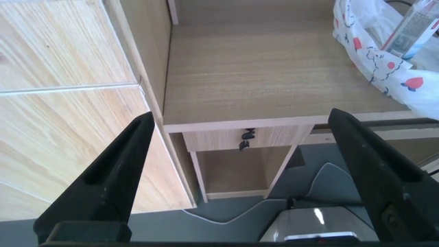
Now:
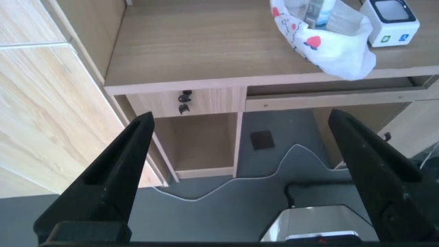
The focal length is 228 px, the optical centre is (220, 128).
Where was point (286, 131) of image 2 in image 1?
[316, 148]
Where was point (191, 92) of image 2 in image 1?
[254, 129]
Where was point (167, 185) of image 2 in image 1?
[195, 206]
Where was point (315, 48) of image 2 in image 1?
[414, 89]
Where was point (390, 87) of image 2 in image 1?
out of view
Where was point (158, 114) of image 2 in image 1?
[211, 148]
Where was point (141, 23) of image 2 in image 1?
[192, 47]
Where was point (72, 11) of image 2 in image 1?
[142, 47]
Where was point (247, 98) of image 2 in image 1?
[310, 133]
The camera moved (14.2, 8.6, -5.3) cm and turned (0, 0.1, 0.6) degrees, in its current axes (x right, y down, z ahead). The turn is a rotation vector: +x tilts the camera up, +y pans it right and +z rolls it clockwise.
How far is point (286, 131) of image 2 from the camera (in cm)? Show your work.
In image 1: (316, 148)
Lens distortion: small
Without the rotation = (316, 148) rotated by (0, -0.1, -0.6) degrees = (316, 147)
Shift in x = 316 − 286 = 30 px
Pixels from centre = 316 − 220 = 96 px
Depth = (focal length × move right − pixels from centre × move ahead) ÷ shift = (228 × 14.2 − 96 × (-5.3)) ÷ 30 = (3237.6 − (-508.8)) ÷ 30 = 3746.4 ÷ 30 = 124.9 cm
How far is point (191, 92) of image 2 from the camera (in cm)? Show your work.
In image 1: (254, 129)
Lens distortion: small
Without the rotation = (254, 129) rotated by (0, -0.1, -0.6) degrees = (254, 129)
Shift in x = 254 − 191 = 63 px
Pixels from centre = 254 − 220 = 34 px
Depth = (focal length × move right − pixels from centre × move ahead) ÷ shift = (228 × 14.2 − 34 × (-5.3)) ÷ 63 = (3237.6 − (-180.2)) ÷ 63 = 3417.8 ÷ 63 = 54.3 cm
